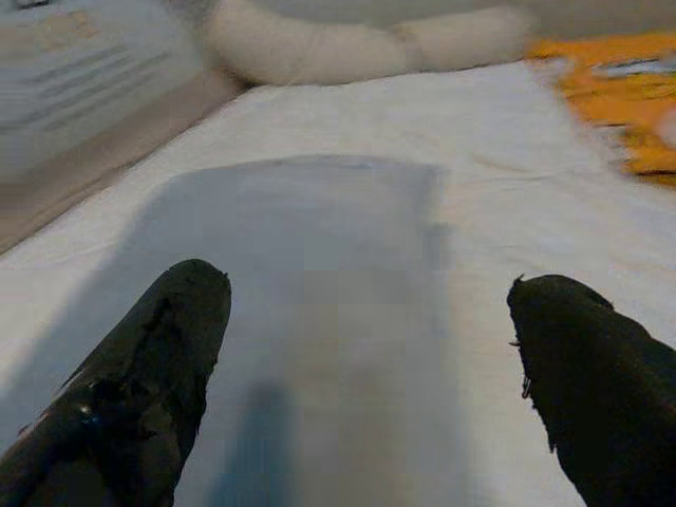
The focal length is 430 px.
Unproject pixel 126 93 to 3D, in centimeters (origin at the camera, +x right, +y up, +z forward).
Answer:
(-37.2, 27.5, 74.9)

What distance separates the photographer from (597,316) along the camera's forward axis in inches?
3.07

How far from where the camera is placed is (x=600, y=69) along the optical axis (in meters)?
0.747

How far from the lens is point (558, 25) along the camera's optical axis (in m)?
0.956

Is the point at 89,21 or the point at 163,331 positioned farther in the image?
the point at 89,21

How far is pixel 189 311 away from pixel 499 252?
38.7cm

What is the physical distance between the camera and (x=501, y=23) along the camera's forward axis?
0.900m

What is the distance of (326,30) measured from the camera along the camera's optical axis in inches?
39.28

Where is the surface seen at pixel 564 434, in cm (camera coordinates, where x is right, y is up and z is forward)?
(4.2, -3.4, 8.0)

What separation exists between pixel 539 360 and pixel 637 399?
2.7cm

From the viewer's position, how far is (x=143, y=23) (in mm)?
826

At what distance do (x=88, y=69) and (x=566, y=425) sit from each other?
2.683 feet

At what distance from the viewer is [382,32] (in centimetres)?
98.9

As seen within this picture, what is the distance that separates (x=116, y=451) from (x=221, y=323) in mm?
42

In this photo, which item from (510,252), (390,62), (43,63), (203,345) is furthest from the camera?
(390,62)

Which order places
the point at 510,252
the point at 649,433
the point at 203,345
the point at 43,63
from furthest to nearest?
the point at 43,63 → the point at 510,252 → the point at 203,345 → the point at 649,433

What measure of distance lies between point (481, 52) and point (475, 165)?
464 mm

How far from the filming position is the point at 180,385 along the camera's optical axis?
0.074 meters

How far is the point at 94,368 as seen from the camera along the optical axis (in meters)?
0.063

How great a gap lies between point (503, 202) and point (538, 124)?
229mm

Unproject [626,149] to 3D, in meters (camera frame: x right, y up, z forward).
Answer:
(0.348, 0.123, 0.519)

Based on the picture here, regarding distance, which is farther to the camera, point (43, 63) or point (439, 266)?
point (43, 63)

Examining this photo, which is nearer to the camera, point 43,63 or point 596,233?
point 596,233
